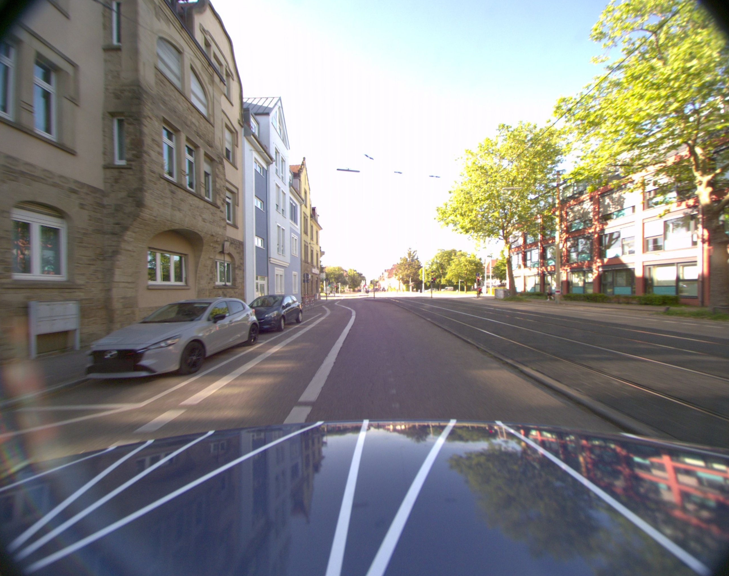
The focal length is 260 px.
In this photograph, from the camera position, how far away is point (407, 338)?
324 inches

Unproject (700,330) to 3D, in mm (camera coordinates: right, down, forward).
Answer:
(11454, 1469, 8701)

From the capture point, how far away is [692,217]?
16.5 meters

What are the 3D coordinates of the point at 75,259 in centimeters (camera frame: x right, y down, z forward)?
(-783, -77, 702)

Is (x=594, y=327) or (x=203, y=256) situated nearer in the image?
(x=594, y=327)

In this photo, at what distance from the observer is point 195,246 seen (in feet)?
36.6

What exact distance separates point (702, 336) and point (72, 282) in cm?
1787

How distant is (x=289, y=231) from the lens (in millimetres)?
24430

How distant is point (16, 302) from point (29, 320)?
47 centimetres

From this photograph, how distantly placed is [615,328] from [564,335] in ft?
9.65

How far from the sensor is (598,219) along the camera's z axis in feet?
76.3

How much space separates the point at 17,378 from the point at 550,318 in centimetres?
1671

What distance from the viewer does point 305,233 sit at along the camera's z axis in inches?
1222

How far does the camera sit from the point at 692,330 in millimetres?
8817

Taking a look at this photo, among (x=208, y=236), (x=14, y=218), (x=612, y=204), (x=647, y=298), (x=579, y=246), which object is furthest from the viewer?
(x=579, y=246)

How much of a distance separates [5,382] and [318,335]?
696 centimetres

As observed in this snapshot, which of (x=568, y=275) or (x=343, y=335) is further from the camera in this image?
(x=568, y=275)

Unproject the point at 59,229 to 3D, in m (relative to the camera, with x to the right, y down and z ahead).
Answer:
(-8.11, -1.56, 6.91)

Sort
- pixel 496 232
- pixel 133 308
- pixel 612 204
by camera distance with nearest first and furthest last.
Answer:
1. pixel 133 308
2. pixel 612 204
3. pixel 496 232

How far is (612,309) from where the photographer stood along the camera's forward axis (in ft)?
56.1

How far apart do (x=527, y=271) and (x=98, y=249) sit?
39.3 metres

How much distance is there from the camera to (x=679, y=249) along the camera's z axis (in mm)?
17128

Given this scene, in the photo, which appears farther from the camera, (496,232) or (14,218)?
(496,232)
